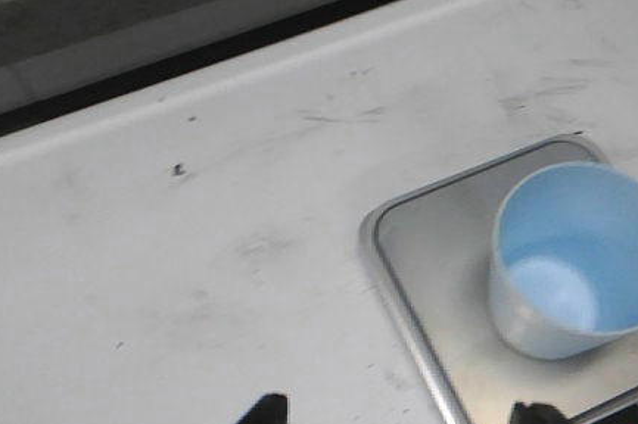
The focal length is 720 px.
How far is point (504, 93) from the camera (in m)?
0.45
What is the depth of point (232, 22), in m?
0.44
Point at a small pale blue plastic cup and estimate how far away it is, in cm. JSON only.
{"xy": [587, 264], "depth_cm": 35.3}
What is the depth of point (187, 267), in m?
0.40
